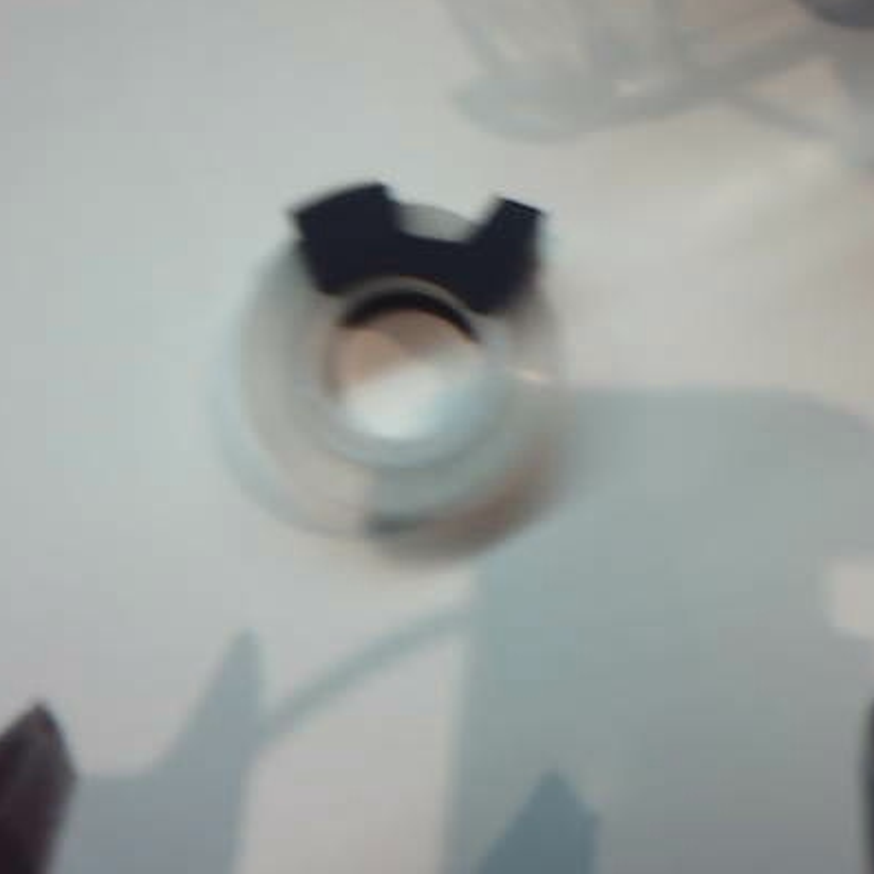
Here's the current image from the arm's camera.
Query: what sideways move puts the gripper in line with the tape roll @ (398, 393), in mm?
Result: Left: 18 mm.
